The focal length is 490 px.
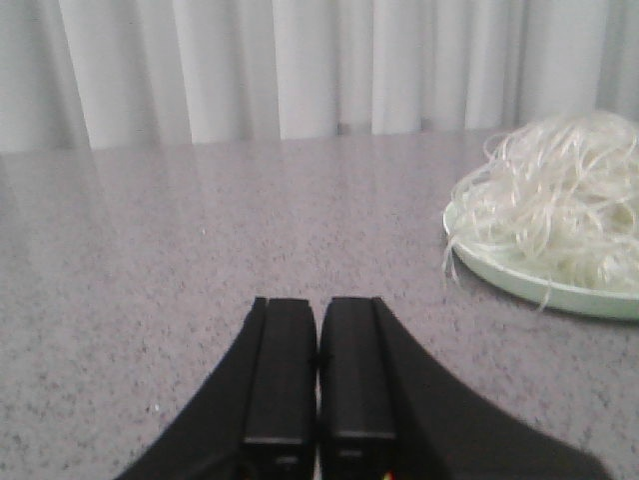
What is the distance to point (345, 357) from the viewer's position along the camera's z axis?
0.093m

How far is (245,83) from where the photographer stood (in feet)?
2.370

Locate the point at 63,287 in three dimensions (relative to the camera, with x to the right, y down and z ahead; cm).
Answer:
(-17.8, 4.8, 34.1)

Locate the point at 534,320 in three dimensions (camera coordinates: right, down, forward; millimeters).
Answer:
(118, 56, 271)

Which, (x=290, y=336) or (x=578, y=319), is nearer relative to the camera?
(x=290, y=336)

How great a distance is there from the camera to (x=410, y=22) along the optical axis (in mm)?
656

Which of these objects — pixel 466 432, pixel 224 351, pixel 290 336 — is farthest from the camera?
pixel 224 351

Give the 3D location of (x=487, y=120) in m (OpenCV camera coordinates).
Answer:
(0.236, -0.137, 0.694)

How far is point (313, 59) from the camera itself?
26.61 inches

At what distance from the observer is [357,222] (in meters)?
0.411

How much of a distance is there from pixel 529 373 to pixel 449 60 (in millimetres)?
547

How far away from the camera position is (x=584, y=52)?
2.125ft

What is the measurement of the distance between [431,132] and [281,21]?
25.5 centimetres

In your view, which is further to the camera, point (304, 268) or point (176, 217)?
point (176, 217)

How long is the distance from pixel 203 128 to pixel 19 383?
1.682 feet

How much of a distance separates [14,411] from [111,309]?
8.6cm

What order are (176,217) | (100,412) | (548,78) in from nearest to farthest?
1. (100,412)
2. (176,217)
3. (548,78)

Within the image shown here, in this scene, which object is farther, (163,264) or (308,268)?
(163,264)

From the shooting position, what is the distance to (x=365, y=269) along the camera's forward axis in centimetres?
33.5

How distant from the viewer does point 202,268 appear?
1.160 feet

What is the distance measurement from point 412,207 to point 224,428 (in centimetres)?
38.1

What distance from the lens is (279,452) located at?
0.071 m

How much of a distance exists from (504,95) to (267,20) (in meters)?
0.348
